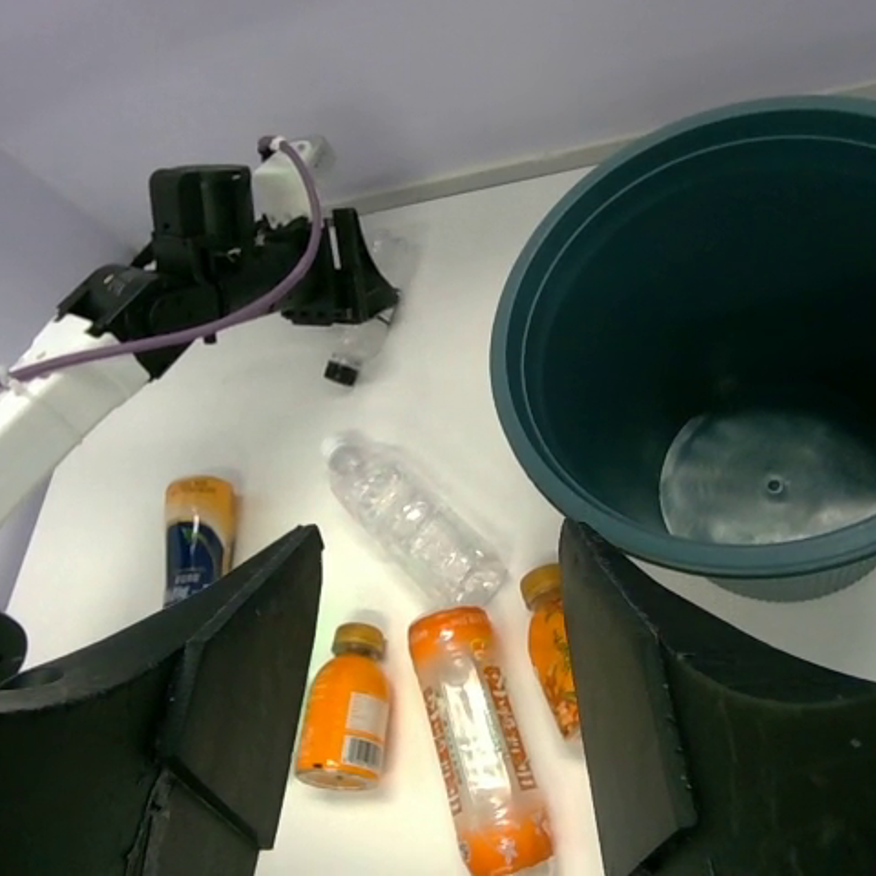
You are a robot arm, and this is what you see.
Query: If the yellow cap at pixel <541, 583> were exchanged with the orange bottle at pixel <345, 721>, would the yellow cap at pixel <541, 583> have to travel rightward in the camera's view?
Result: no
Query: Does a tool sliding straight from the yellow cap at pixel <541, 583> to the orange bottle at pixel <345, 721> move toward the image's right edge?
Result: no
